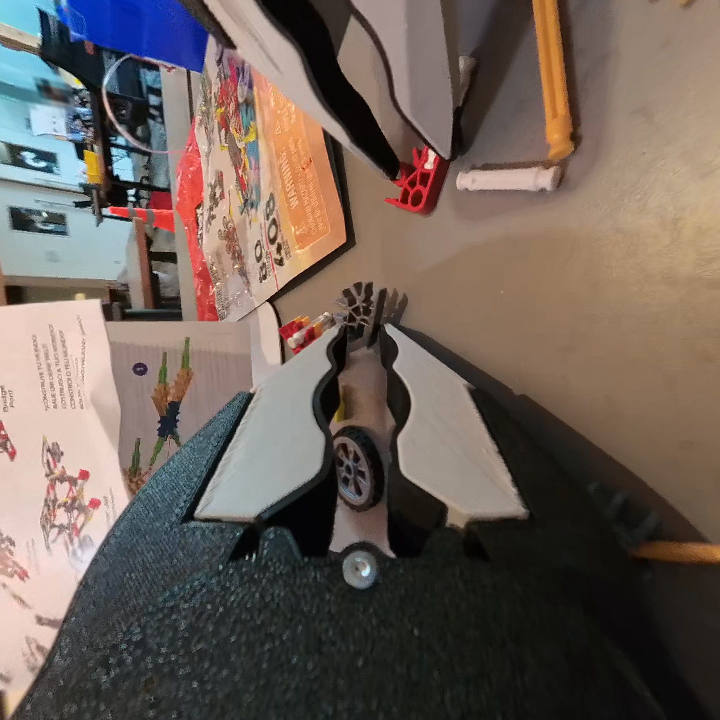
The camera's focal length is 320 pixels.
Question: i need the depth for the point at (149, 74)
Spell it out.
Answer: three hundred thirty-seven centimetres

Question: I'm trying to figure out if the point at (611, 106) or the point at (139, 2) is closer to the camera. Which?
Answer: the point at (611, 106)

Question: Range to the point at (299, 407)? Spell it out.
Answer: nine centimetres

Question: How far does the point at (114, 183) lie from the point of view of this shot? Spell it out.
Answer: three hundred forty-eight centimetres

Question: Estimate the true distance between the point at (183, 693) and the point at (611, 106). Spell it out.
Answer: fourteen centimetres

